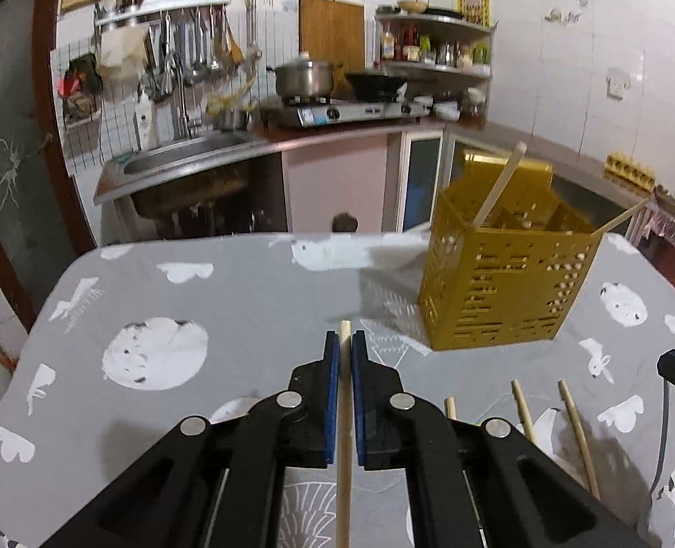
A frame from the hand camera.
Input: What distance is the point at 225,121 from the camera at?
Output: 1181 mm.
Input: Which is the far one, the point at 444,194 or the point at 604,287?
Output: The point at 604,287.
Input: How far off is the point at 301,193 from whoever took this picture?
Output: 1123 mm.
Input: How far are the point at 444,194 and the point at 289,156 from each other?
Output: 863 mm.
